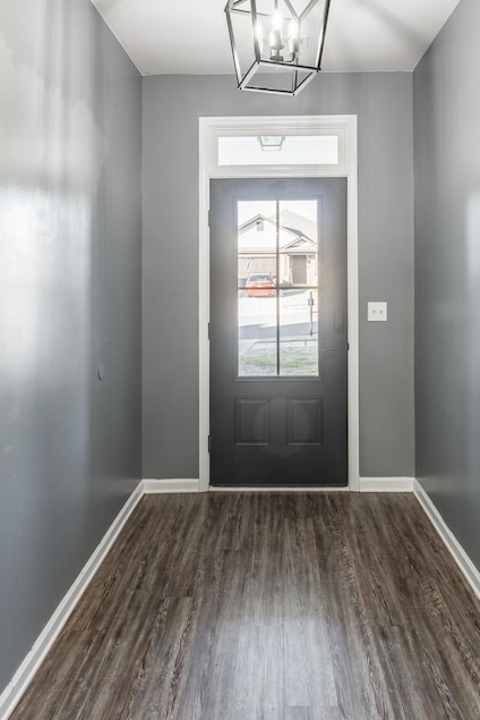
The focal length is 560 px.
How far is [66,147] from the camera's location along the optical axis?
2259 mm

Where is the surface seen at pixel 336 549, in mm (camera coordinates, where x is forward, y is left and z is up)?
(2834, -485, -929)

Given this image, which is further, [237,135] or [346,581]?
[237,135]

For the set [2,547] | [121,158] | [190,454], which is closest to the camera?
[2,547]

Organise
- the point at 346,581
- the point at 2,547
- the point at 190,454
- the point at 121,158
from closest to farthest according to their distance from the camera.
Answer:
1. the point at 2,547
2. the point at 346,581
3. the point at 121,158
4. the point at 190,454

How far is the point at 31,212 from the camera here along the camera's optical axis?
196 centimetres

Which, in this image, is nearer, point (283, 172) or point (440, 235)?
point (440, 235)

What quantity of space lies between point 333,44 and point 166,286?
170cm

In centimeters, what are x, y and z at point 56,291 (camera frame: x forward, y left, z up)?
(220, 71, 27)

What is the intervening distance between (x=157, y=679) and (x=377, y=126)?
10.0ft

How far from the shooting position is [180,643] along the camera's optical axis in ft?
7.12

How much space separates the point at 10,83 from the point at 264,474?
2618mm

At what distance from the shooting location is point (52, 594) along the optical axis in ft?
7.33

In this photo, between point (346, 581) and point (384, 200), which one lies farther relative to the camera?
point (384, 200)

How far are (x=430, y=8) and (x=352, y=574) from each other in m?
2.66

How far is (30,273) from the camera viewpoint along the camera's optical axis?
1.96 m

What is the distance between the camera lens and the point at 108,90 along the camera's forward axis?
275 cm

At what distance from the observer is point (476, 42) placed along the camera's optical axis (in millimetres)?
2222

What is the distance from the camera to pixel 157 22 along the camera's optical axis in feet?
8.72

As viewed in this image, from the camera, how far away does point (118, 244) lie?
3.03m

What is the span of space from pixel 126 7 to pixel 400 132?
5.72 ft

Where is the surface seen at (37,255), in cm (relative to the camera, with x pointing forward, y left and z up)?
(202, 72, 38)

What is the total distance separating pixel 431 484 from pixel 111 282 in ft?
6.82
